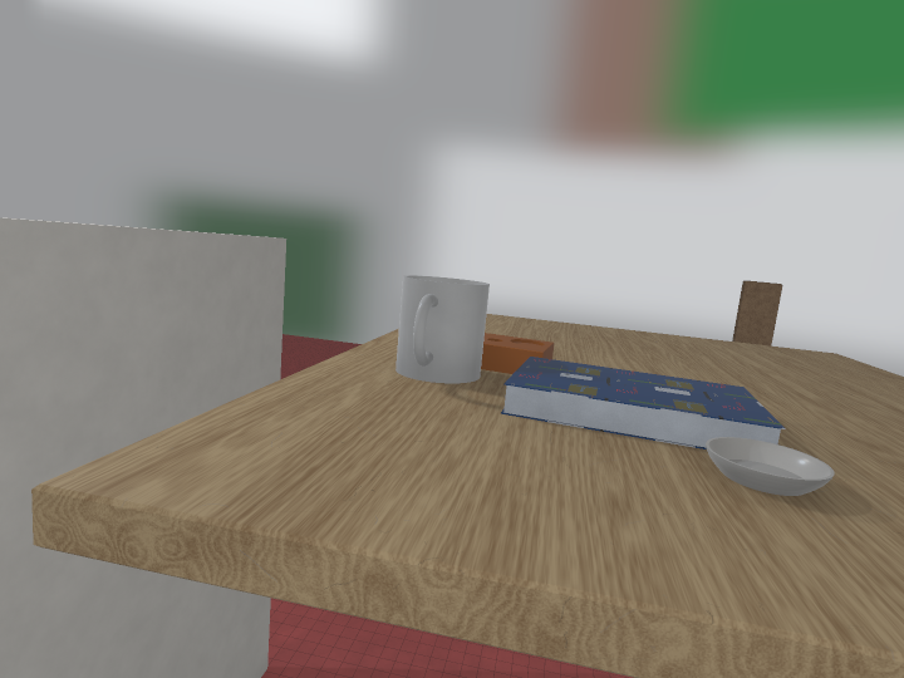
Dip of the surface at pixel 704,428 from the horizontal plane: 90°
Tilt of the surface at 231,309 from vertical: 0°
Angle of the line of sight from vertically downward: 81°
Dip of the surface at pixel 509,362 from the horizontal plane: 90°
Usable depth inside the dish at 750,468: 11 mm
